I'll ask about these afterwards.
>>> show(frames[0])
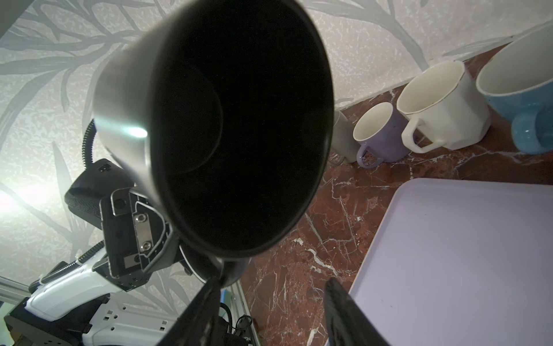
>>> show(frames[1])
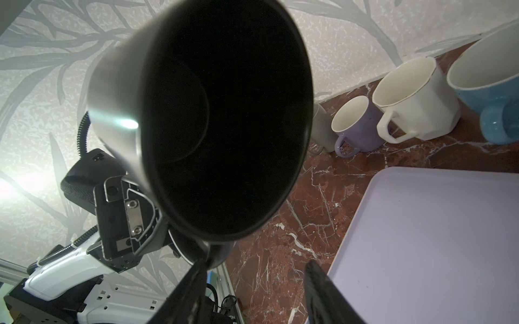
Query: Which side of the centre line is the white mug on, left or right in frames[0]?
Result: Right
